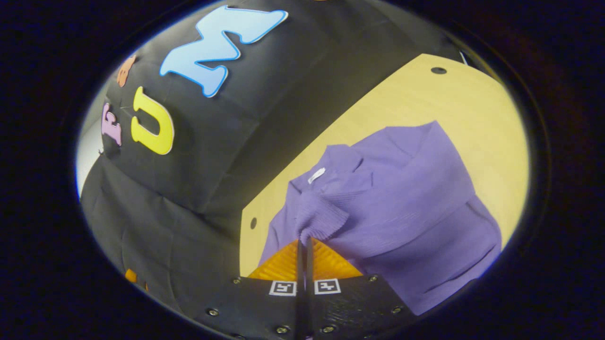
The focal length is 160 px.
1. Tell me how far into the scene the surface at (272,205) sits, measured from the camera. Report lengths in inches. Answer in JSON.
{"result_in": 20.5}
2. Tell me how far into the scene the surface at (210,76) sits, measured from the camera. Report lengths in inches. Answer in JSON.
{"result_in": 10.3}
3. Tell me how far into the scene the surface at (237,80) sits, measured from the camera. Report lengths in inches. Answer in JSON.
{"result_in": 11.8}
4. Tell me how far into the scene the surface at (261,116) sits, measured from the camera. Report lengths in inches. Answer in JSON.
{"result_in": 15.9}
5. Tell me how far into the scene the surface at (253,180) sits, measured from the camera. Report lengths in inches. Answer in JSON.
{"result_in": 24.1}
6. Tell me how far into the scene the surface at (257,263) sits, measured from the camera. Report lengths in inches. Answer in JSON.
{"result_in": 16.5}
